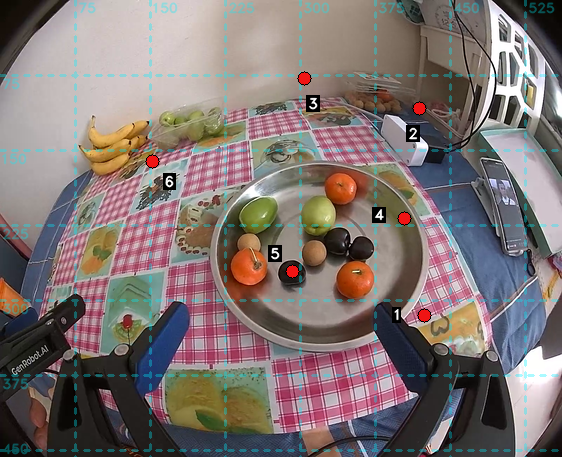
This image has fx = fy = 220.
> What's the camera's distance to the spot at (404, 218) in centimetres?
22.1 cm
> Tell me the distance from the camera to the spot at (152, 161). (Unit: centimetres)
41.2 cm
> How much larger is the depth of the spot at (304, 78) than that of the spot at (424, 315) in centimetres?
26.6 cm
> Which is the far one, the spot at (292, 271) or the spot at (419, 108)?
the spot at (419, 108)
